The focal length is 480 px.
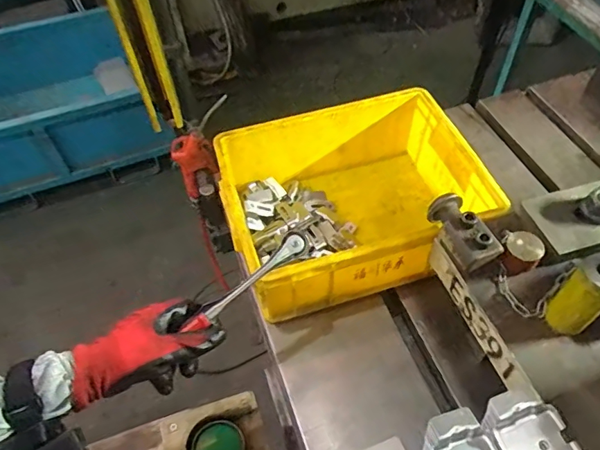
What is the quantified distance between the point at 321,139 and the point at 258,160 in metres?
0.104

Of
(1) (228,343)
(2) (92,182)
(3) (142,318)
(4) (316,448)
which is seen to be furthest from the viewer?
(2) (92,182)

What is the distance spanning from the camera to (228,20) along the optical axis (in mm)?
2518

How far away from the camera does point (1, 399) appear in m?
0.408

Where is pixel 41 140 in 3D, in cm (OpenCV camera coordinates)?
(-100.4, -32.9, 185.3)

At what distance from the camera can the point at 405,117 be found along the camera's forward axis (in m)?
0.766

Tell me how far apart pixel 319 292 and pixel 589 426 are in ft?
1.063

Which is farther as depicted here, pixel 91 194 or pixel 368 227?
pixel 91 194

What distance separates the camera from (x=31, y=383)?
41.1 cm

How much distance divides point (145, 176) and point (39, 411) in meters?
1.827

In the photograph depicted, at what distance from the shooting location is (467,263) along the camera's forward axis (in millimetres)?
517

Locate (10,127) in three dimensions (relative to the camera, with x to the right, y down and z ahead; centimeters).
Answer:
(-108.0, -36.6, 178.3)

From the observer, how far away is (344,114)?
0.725 m

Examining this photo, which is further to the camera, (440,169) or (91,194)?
(91,194)

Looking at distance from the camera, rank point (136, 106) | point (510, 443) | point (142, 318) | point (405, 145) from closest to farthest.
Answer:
point (510, 443) < point (142, 318) < point (405, 145) < point (136, 106)

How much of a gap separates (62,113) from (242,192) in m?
1.383

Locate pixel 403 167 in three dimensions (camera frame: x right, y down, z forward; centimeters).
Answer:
(17.5, -9.6, 80.6)

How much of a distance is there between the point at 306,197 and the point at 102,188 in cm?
163.4

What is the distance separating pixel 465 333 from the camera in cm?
62.8

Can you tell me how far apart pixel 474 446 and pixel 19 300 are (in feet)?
6.819

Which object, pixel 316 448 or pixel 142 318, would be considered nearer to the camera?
pixel 142 318

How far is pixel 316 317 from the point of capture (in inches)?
25.96

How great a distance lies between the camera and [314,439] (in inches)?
22.23
